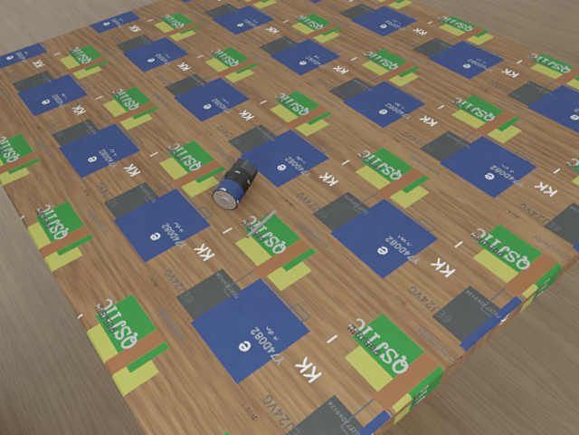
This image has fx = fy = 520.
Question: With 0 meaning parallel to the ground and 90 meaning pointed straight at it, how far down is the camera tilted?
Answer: approx. 46°

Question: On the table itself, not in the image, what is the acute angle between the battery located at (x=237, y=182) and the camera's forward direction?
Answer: approx. 24°

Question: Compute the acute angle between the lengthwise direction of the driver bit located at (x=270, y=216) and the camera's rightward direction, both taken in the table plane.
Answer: approx. 51°

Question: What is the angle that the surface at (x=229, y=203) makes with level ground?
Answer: approx. 87°

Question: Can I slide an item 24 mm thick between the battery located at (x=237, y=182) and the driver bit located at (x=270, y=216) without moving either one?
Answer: yes

